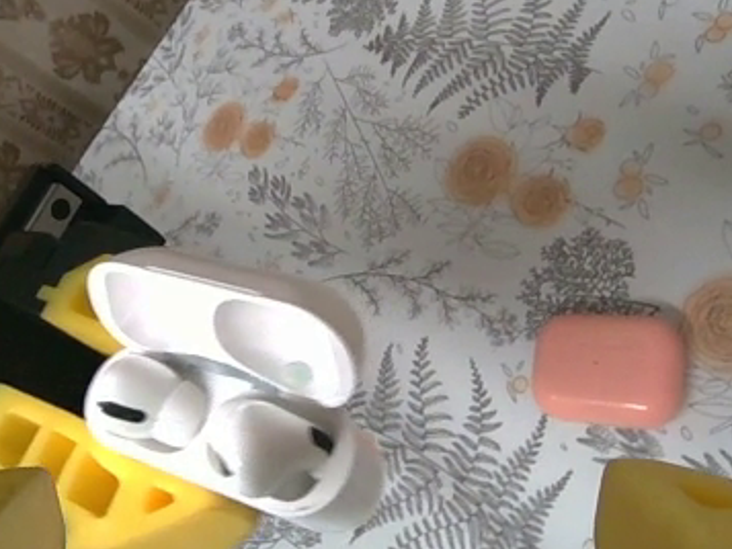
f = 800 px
Distance from the fingertips to the coral-pink pebble-like case @ (603, 369): 9.9 in.
Measured left/right from the fingertips, the white charging case @ (216, 318) sits 0.8 in to the left.
The fingertips would draw even with the white charging case @ (216, 318) after a forward move of 2.1 in.
